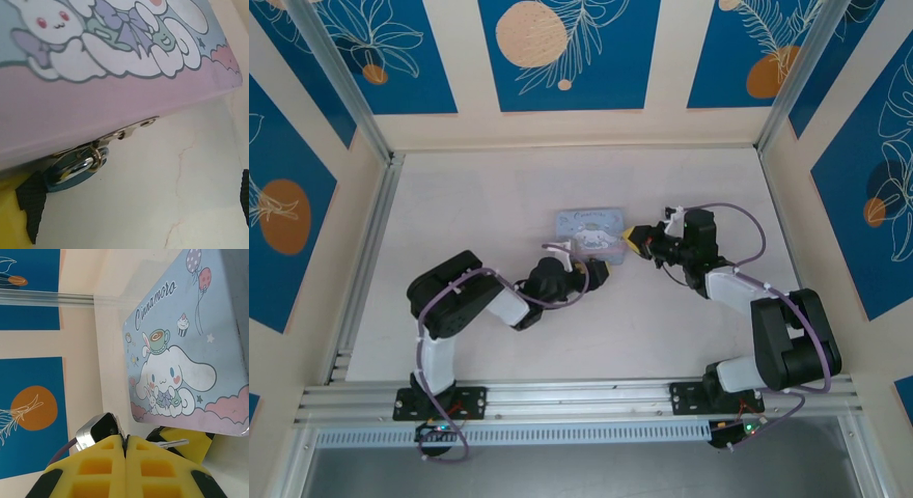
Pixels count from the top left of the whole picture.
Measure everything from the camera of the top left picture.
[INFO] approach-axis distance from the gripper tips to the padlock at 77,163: 8 millimeters
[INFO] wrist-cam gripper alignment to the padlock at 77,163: Left 24 millimeters; up 3 millimeters
